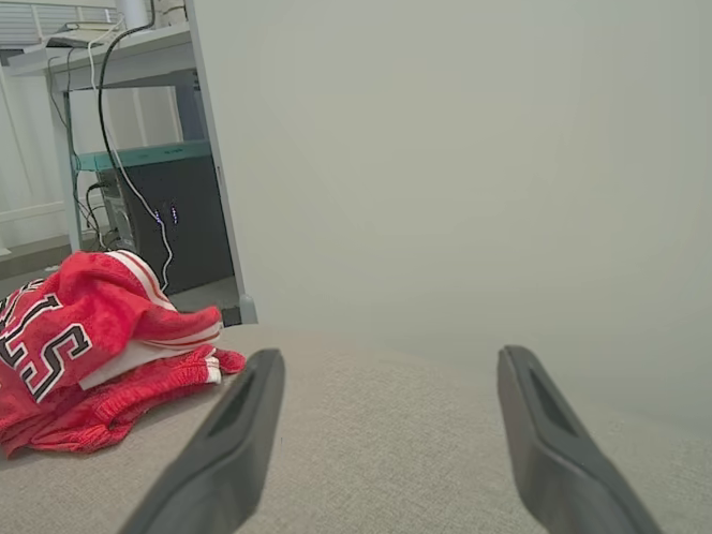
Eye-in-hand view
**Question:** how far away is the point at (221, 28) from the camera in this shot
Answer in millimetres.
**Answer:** 934 mm

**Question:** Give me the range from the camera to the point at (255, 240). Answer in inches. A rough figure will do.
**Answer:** 42 in

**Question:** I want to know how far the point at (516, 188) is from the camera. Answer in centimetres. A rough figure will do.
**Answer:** 67 cm

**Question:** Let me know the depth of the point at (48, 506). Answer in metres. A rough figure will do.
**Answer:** 0.34 m

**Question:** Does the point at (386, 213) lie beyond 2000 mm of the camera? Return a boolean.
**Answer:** false

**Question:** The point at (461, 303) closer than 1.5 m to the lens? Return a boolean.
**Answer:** true

